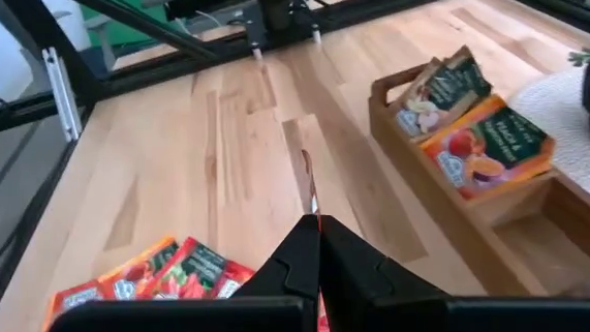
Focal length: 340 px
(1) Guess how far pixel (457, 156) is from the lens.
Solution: Approximately 10.7 in.
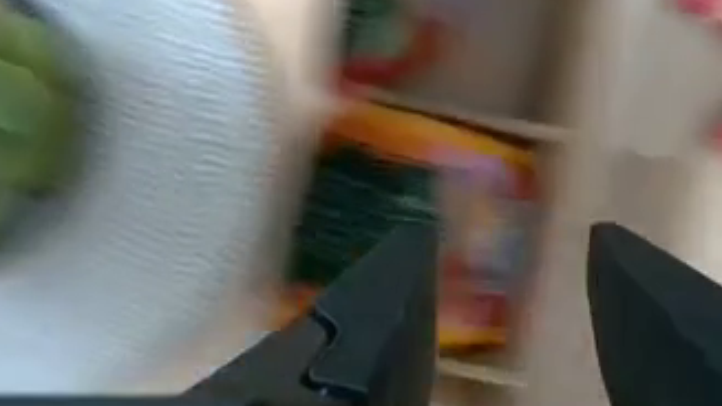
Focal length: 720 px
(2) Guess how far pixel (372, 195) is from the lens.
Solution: Approximately 7.8 in.
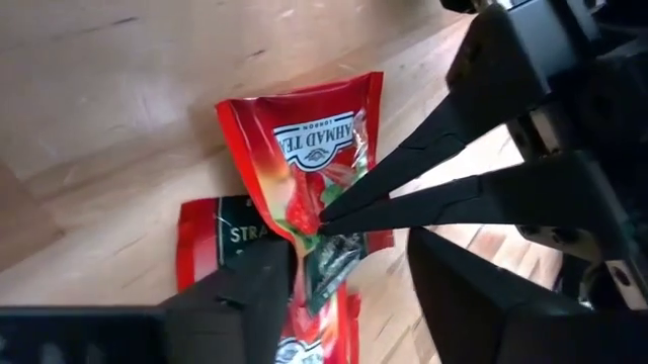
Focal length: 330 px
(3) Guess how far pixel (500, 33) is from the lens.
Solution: Approximately 3.6 in.
